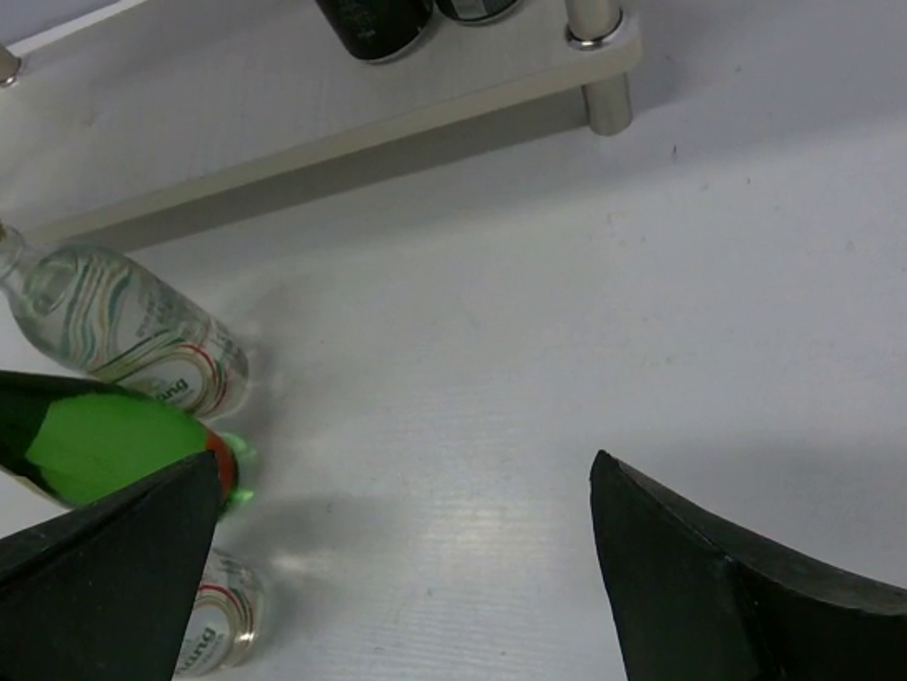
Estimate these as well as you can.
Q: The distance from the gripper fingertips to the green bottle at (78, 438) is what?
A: I estimate 19.8 cm.
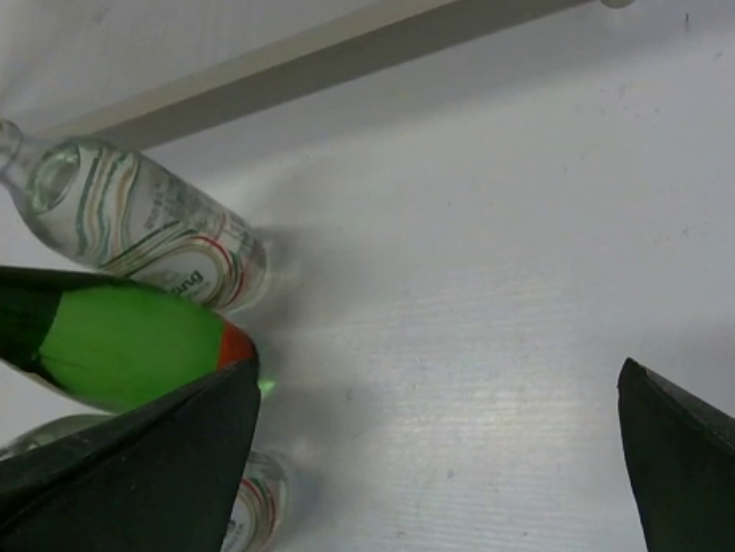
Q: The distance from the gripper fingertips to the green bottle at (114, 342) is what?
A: I estimate 19.4 cm.
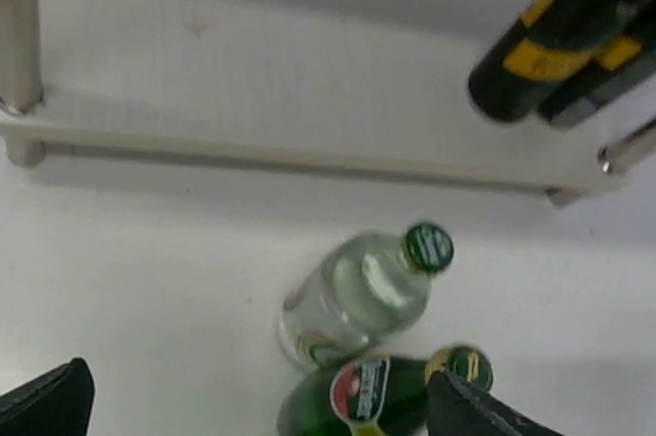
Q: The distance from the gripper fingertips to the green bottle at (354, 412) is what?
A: I estimate 19.4 cm.
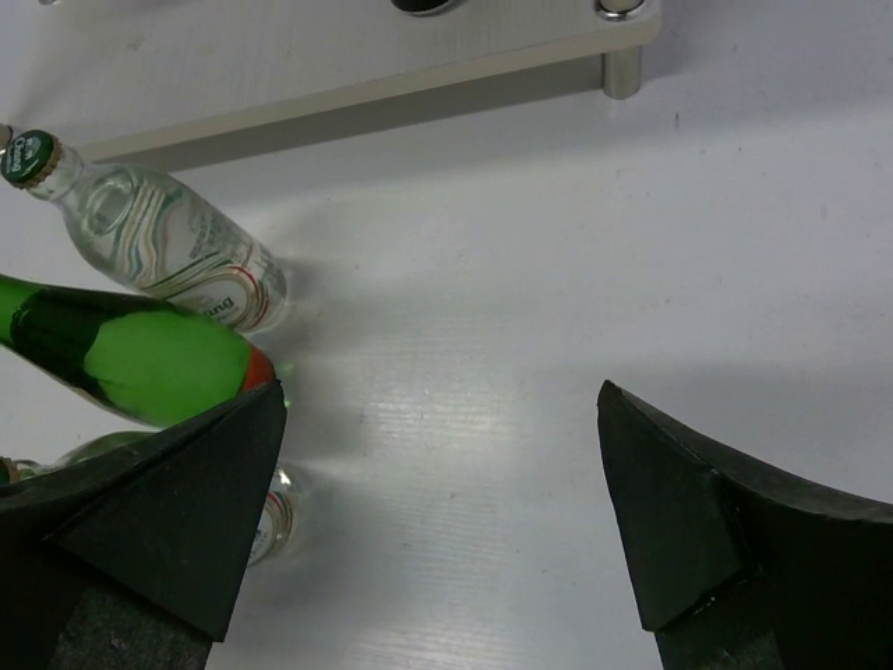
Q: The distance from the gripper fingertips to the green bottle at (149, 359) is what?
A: I estimate 18.0 cm.
